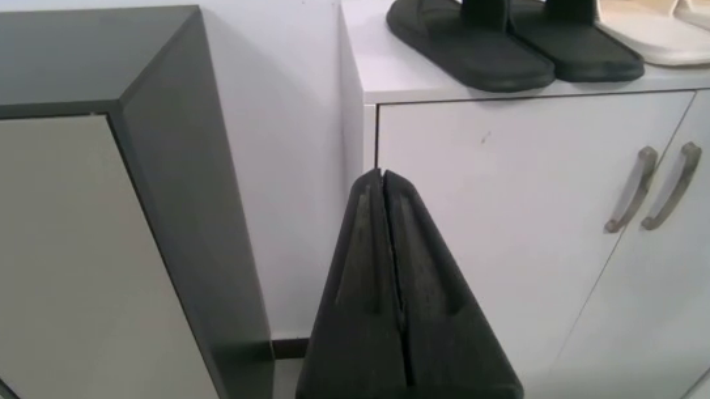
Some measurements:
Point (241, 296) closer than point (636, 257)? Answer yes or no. No
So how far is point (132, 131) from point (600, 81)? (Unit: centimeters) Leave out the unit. 38.8
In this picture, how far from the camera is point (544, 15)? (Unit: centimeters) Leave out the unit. 43.2
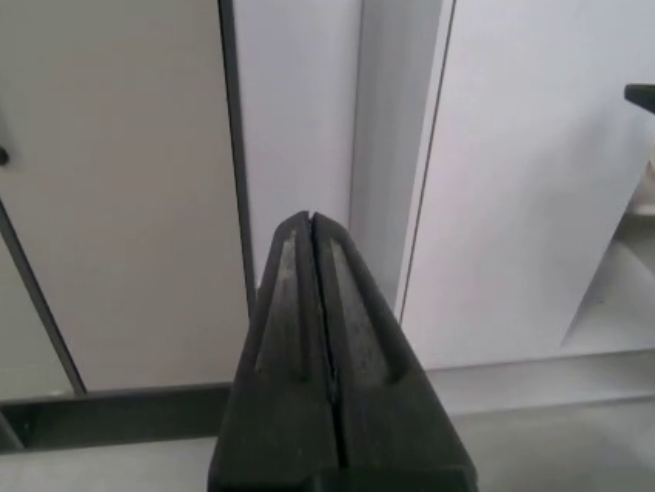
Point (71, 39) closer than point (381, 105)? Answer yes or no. Yes
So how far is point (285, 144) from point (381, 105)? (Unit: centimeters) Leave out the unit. 21.5
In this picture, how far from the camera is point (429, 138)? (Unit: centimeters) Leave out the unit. 52.8
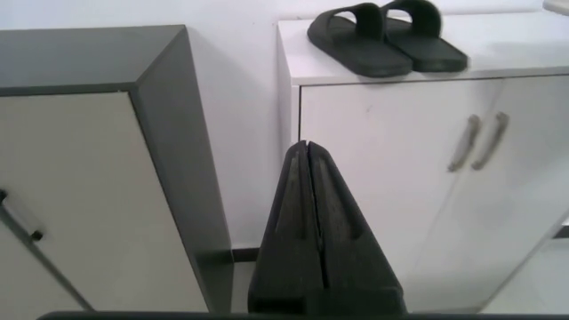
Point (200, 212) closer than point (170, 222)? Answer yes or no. No
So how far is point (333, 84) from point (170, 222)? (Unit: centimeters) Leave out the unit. 35.1
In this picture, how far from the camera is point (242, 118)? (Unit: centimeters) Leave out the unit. 70.0
